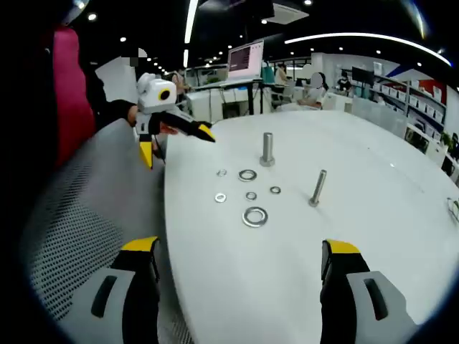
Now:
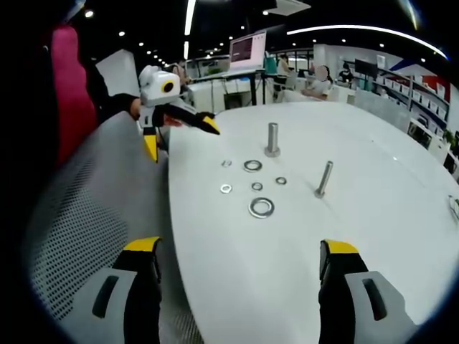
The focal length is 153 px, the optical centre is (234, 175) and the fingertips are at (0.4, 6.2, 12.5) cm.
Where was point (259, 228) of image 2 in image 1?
[253, 237]
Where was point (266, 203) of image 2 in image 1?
[260, 212]
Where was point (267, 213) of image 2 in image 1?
[260, 222]
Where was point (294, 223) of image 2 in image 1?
[288, 232]
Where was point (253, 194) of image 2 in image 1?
[247, 203]
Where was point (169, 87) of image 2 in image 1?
[166, 95]
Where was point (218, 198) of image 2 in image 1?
[212, 207]
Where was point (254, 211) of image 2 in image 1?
[248, 220]
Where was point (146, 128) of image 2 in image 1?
[142, 135]
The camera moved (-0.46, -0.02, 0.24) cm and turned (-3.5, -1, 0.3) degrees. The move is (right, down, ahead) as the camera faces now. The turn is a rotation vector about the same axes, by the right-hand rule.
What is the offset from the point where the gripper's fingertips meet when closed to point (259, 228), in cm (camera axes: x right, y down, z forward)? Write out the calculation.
Same point in image 1: (253, 237)
Lens distortion: small
With the camera's turn undone = (253, 237) rotated by (3.5, 1, -0.3) degrees = (256, 226)
Disparity in x = 256 − 259 = -3 px, too small to triangulate
Depth by eye ≈ 18.2 cm
Right of the camera ≈ 3.1 cm
Down from the camera ≈ 6.7 cm
From the fingertips = (right, down, depth) − fingertips = (3.1, 6.7, 18.2) − (0.4, 6.2, 12.5) = (2.7, 0.5, 5.7) cm
Would closing now pinch that exact spot? no
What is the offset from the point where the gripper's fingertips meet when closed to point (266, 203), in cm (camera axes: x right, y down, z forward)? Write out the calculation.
Same point in image 1: (260, 212)
Lens distortion: small
With the camera's turn undone = (260, 212) rotated by (3.5, 1, -0.3) degrees = (263, 202)
Disparity in x = 263 − 266 = -3 px, too small to triangulate
Depth by eye ≈ 21.2 cm
Right of the camera = (x − centre x) × depth / focal length = (266 − 234) × 21.2 / 153 = 4.4 cm
Down from the camera = (y − centre y) × depth / focal length = (203 − 175) × 21.2 / 153 = 3.9 cm
From the fingertips = (right, down, depth) − fingertips = (4.4, 3.9, 21.2) − (0.4, 6.2, 12.5) = (4.0, -2.3, 8.7) cm
Would closing now pinch that exact spot? no
